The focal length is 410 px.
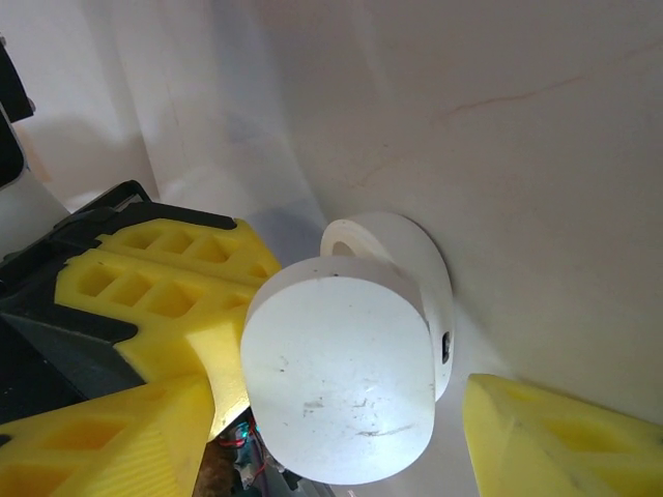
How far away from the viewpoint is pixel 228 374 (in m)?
0.093

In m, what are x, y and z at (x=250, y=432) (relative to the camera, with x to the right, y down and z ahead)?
(-0.073, 0.170, 0.374)

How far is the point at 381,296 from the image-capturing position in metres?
0.076

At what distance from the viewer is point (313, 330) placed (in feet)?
0.263

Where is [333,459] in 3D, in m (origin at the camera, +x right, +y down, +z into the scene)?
(0.001, 0.047, 0.090)

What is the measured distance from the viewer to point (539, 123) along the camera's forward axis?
6.7 cm

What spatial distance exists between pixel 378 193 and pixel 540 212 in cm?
4.8

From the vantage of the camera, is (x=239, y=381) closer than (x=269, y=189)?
Yes

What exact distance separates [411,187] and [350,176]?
0.088ft

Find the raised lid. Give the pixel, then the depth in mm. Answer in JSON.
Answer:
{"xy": [336, 379], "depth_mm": 83}

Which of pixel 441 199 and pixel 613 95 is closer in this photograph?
pixel 613 95

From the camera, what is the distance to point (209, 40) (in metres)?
0.185

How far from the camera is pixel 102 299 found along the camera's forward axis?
96 mm

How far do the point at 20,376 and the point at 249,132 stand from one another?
0.397 ft

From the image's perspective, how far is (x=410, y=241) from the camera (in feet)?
0.309

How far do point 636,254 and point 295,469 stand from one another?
8.2 centimetres

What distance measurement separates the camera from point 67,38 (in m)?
0.433

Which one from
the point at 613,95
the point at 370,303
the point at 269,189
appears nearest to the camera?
the point at 613,95
